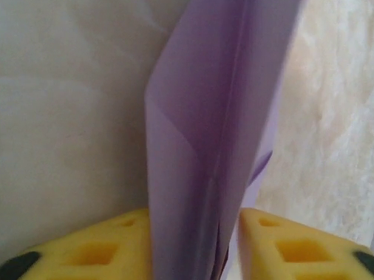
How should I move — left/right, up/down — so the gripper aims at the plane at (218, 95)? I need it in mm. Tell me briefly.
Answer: Just 8 mm to the right and 30 mm up.
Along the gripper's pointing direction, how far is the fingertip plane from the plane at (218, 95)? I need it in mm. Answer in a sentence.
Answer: The plane at (218, 95) is 34 mm ahead.
